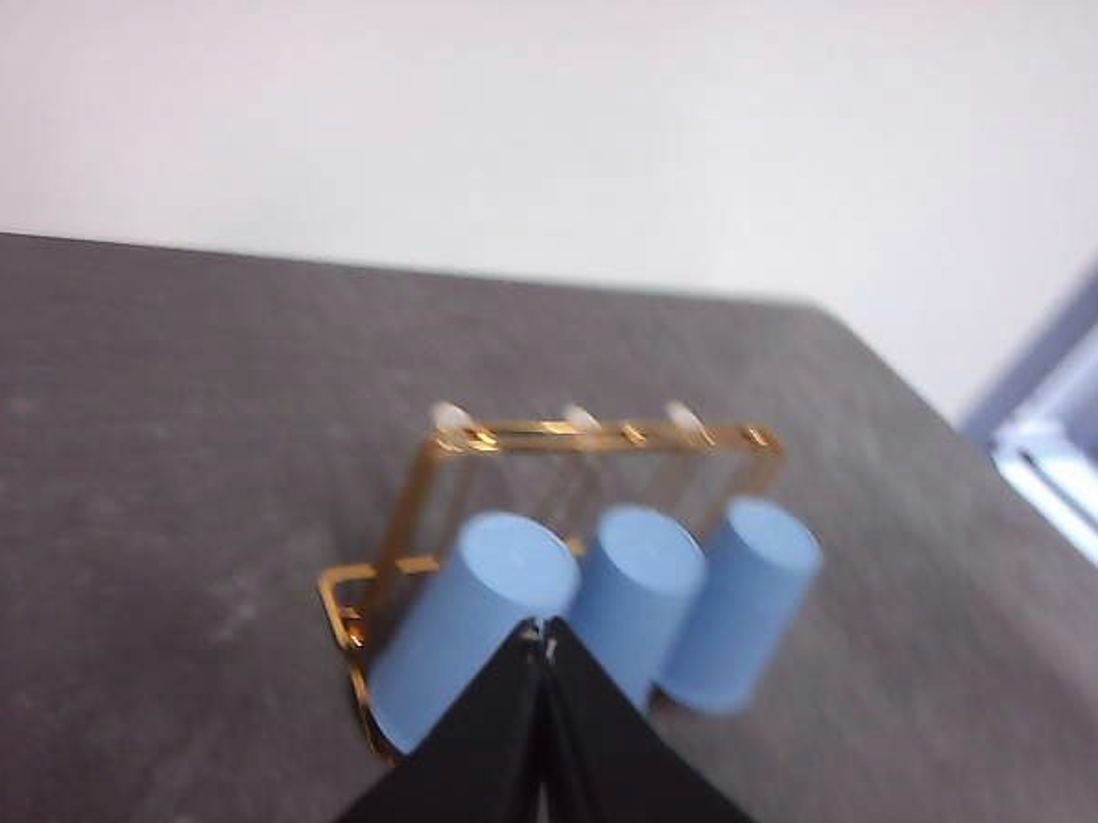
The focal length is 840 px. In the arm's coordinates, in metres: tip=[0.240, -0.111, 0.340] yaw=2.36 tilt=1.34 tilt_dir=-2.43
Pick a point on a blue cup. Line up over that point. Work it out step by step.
Blue cup: pixel (510, 571)
Going straight down, the gripper lands: below the image
Gap right in the image ≈ 0.040 m
Gap up in the image ≈ 0.190 m
Image right, in the arm's axes = (cos(yaw), sin(yaw)) = (cos(2.36), sin(2.36)) = (-0.710, 0.704)
Image up, in the arm's axes = (-sin(yaw), cos(yaw)) = (-0.704, -0.710)
Move = gap right × image right + gap up × image up = 0.040 × (-0.710, 0.704) + 0.190 × (-0.704, -0.710) = (-0.162, -0.107) m
Goal = tip + move = (0.240, -0.111) + (-0.162, -0.107) = (0.078, -0.218) m
Length of the move = √((-0.162)² + (-0.107)²) = 0.194 m
Lined up already (within 0.02 m)? 0.194 ≥ 0.02, so no
